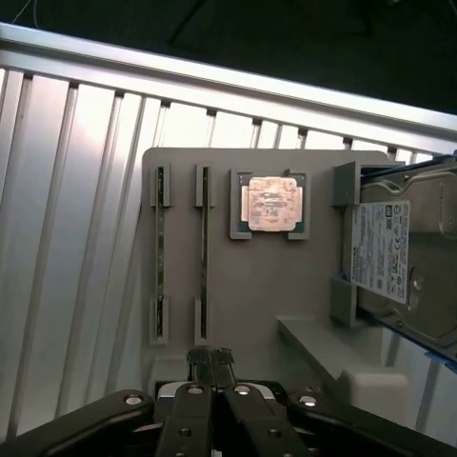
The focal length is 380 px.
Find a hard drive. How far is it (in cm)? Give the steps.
Pixel: (415, 233)
Edge pixels: (415, 167), (415, 340)
Size in the image = 340 - 167 = 173 px
Real size ≈ 10.1 cm
Depth = focal length * real size / size in the image = 380 * 10.1 / 173 = 22.2 cm
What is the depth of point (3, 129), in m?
0.317
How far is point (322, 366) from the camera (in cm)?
21.7
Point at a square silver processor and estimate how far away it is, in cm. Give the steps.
Pixel: (273, 195)
Edge pixels: (272, 177), (272, 231)
Size in the image = 231 - 177 = 54 px
Real size ≈ 4.3 cm
Depth = focal length * real size / size in the image = 380 * 4.3 / 54 = 30.3 cm
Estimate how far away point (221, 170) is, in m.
0.312
